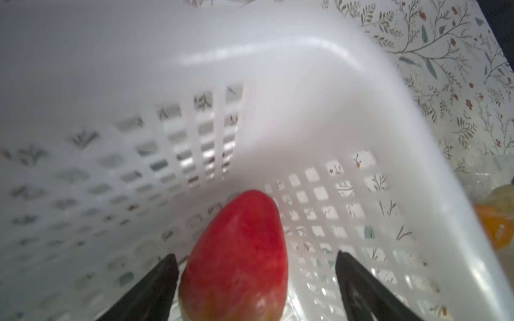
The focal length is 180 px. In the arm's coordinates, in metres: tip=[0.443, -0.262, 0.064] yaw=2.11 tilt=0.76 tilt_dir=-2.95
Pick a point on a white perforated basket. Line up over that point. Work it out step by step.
White perforated basket: pixel (250, 69)
Spot straight below the gripper: (255, 264)
Error right in the picture: about -0.018 m
Error up in the picture: about 0.065 m
Picture right, in the arm's axes = (cos(yaw), sin(yaw)) = (cos(2.11), sin(2.11)) = (-0.513, 0.858)
Picture up, in the arm's axes = (-sin(yaw), cos(yaw)) = (-0.858, -0.513)
Move = error right * picture right + error up * picture up = -0.018 * (-0.513, 0.858) + 0.065 * (-0.858, -0.513) = (-0.047, -0.049) m
Target = tip + move = (0.443, -0.262) + (-0.047, -0.049) = (0.396, -0.311) m
Distance to move = sqrt((-0.047)^2 + (-0.049)^2) = 0.068 m
Lined up to begin with (within 0.02 m)? 0.068 >= 0.02, so no
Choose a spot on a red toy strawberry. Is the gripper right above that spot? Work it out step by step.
Red toy strawberry: pixel (236, 258)
Spot straight below the gripper: (255, 264)
Error right in the picture: about -0.011 m
Error up in the picture: about 0.004 m
Picture right, in the arm's axes = (cos(yaw), sin(yaw)) = (cos(2.11), sin(2.11)) = (-0.513, 0.858)
Picture up, in the arm's axes = (-sin(yaw), cos(yaw)) = (-0.858, -0.513)
Move = error right * picture right + error up * picture up = -0.011 * (-0.513, 0.858) + 0.004 * (-0.858, -0.513) = (0.002, -0.011) m
Target = tip + move = (0.443, -0.262) + (0.002, -0.011) = (0.445, -0.273) m
Distance to move = sqrt(0.002^2 + (-0.011)^2) = 0.011 m
Lined up (within 0.02 m)? 0.011 < 0.02, so yes
